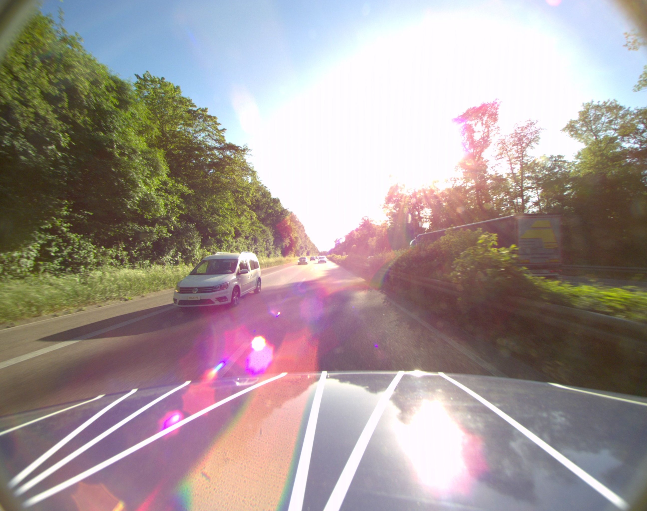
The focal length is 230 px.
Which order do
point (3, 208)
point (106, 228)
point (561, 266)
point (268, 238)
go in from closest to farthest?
point (3, 208) → point (561, 266) → point (106, 228) → point (268, 238)

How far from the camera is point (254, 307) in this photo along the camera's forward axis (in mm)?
7710

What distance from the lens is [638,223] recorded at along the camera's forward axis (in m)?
14.7

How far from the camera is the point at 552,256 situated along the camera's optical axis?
1103 centimetres

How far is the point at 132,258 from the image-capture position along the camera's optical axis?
47.3ft

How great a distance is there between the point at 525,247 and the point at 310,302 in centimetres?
1232

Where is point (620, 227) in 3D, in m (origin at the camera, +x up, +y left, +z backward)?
(2.31, -22.61, -17.34)

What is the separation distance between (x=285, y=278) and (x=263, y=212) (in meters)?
43.0

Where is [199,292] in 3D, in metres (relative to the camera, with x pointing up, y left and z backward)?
(-0.99, 3.55, -6.46)

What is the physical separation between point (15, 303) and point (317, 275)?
48.9 ft

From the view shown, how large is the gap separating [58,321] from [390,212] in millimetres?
72227

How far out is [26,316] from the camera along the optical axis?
626 centimetres

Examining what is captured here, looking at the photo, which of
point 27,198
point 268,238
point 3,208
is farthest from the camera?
point 268,238

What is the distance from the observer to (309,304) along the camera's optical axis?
7922 mm

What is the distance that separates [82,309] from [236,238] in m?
25.2

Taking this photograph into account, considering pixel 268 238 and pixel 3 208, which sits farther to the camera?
pixel 268 238

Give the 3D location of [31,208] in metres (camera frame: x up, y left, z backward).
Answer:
(1.78, 10.50, -8.14)

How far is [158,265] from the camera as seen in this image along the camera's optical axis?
53.2 feet

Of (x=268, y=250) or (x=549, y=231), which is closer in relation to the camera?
(x=549, y=231)

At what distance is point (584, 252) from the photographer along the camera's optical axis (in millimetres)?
11098

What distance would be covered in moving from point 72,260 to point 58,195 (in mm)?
3939

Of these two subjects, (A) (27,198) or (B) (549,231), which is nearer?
(A) (27,198)

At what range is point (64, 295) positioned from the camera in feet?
24.6
